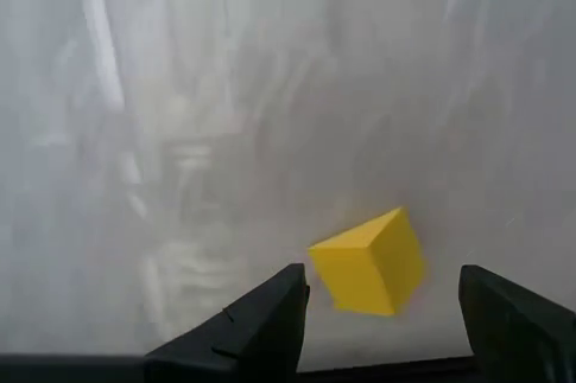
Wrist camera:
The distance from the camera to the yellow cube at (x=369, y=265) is 13 cm.
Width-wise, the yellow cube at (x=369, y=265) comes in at 4 cm.
